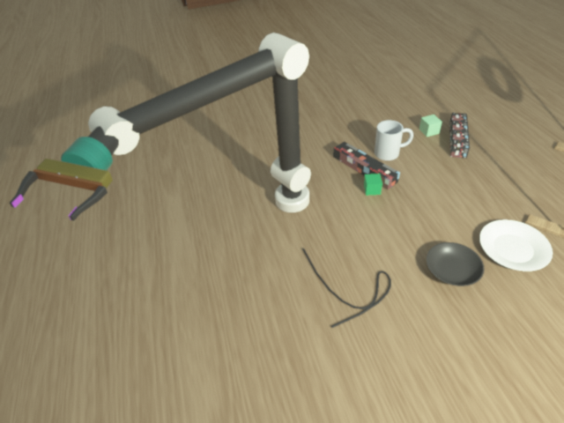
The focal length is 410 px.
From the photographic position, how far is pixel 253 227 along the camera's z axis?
3.524ft

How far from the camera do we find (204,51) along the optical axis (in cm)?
182.7

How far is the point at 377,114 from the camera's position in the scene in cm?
139.7

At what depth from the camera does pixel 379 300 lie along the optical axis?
89.5 cm

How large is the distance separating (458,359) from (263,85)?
1.17 metres

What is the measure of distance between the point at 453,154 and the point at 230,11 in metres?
1.48

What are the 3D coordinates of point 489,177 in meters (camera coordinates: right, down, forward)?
(0.574, -0.094, 1.145)

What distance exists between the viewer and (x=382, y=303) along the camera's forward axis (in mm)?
894

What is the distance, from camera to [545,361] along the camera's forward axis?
0.78 m

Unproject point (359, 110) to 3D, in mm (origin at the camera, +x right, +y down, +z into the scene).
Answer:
(267, -346, 1419)

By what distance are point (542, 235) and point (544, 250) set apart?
42mm

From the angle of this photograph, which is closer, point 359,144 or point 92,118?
point 92,118

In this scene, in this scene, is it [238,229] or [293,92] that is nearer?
[293,92]

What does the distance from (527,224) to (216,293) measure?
771 millimetres

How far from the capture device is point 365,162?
3.836ft

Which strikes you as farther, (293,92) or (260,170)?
(260,170)

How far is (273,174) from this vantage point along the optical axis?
3.483ft

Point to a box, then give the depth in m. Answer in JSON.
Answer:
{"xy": [459, 135], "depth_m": 1.222}

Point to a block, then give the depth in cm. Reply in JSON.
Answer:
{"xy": [373, 184], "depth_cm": 110.0}
